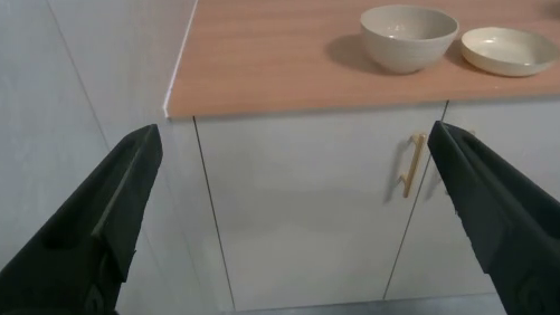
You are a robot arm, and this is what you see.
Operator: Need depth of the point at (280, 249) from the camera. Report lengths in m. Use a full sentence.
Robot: The camera sees the point at (280, 249) at a depth of 0.79 m.
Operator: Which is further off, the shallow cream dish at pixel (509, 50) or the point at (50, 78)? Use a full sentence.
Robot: Comparing the shallow cream dish at pixel (509, 50) with the point at (50, 78), the object at greater depth is the shallow cream dish at pixel (509, 50).
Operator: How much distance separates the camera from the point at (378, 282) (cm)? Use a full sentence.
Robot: The range from the camera to the point at (378, 282) is 93 cm.
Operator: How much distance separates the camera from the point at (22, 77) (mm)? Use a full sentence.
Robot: The point at (22, 77) has a depth from the camera of 203 mm.
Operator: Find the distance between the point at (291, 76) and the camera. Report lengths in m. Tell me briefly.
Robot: The depth of the point at (291, 76) is 0.56 m.
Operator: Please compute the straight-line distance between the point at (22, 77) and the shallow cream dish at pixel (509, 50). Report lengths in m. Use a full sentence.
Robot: The real-world distance between the point at (22, 77) and the shallow cream dish at pixel (509, 50) is approximately 0.71 m.
